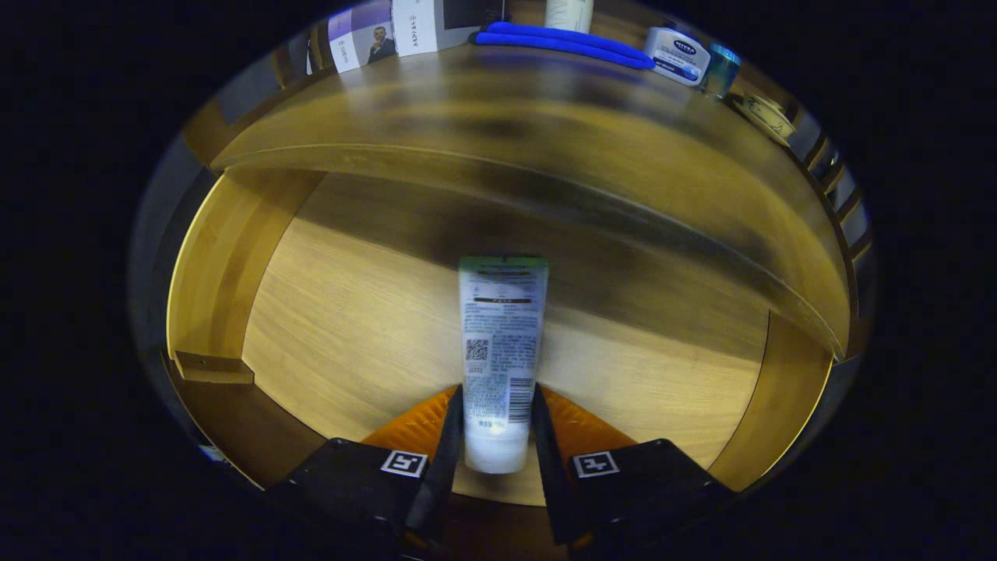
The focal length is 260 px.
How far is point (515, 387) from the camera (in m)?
0.106
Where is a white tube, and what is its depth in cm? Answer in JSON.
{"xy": [500, 329], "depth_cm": 10.3}
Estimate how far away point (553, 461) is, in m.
0.064
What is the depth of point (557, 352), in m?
0.142
